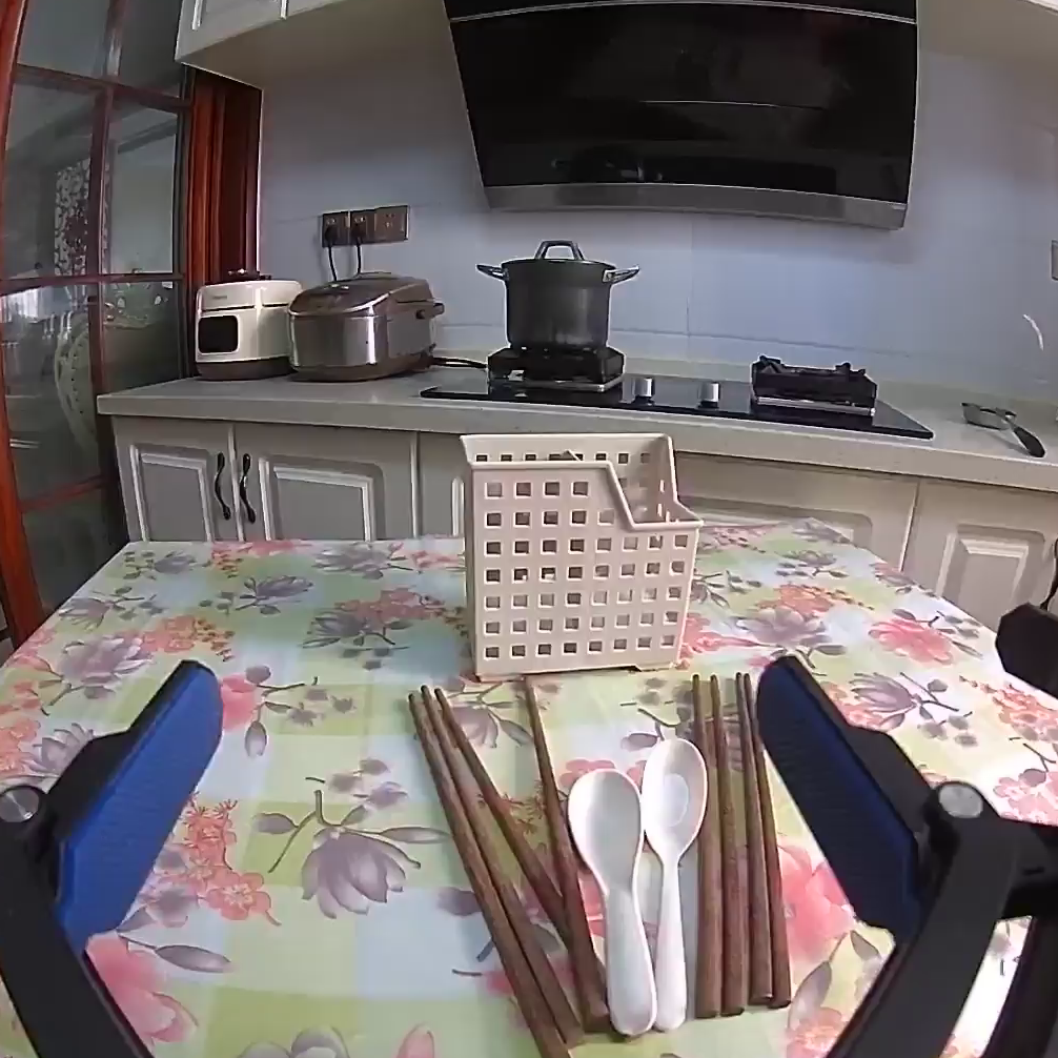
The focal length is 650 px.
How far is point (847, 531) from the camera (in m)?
0.80
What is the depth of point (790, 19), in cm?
84.9
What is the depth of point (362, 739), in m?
0.35
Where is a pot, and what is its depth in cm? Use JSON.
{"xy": [553, 298], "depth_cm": 108.1}
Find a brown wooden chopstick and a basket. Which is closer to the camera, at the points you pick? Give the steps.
Brown wooden chopstick: at (489, 887), depth ~ 24.3 cm
Basket: at (583, 540), depth ~ 38.8 cm
Depths: 24.3 < 38.8
Answer: brown wooden chopstick
